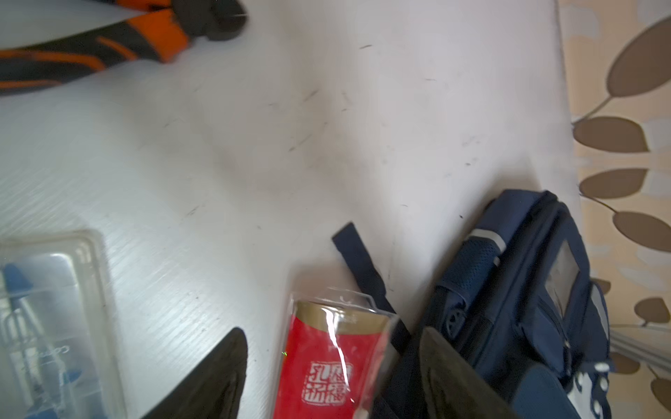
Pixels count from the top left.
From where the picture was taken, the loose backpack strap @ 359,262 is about 22.7 cm away.
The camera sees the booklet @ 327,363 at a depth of 17.5 cm.
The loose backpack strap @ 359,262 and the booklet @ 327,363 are 8.4 cm apart.
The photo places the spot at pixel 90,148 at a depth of 13.0 cm.
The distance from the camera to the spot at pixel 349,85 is 20.0 cm.
